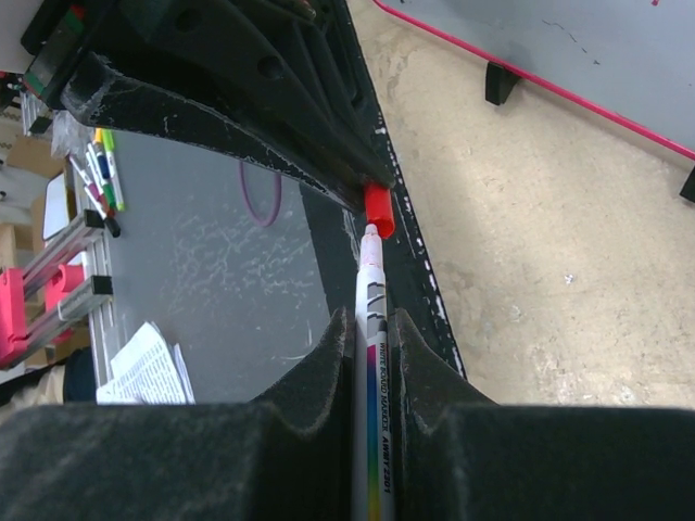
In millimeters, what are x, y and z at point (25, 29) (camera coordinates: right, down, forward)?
(-89, -64, 137)

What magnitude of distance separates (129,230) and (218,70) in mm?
615

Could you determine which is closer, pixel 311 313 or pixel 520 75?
pixel 520 75

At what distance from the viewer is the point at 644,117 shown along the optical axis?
0.259 meters

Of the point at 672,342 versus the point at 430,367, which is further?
the point at 672,342

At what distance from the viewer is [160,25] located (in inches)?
5.07

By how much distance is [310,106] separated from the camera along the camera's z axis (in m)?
0.174

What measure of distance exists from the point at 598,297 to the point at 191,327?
45.6 centimetres

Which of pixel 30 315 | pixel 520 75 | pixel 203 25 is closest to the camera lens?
pixel 203 25

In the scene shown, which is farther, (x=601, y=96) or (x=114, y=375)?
(x=114, y=375)

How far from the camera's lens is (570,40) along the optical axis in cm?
26.0

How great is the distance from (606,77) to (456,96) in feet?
0.445

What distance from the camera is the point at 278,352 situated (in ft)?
1.572

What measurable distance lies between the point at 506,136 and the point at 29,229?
252.2cm

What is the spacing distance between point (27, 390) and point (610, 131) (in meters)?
1.071

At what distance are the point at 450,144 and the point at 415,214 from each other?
0.063m

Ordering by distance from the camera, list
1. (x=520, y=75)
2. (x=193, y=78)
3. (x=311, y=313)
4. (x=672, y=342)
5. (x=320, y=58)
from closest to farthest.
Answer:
(x=193, y=78)
(x=320, y=58)
(x=672, y=342)
(x=520, y=75)
(x=311, y=313)

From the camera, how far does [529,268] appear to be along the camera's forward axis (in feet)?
1.081

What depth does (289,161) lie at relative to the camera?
187mm

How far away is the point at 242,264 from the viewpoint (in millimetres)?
525

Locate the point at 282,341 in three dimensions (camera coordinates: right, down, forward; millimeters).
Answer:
(-64, 81, 476)

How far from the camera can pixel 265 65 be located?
15.9 cm

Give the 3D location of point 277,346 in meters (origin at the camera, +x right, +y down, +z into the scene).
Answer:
(-0.070, 0.087, 0.481)
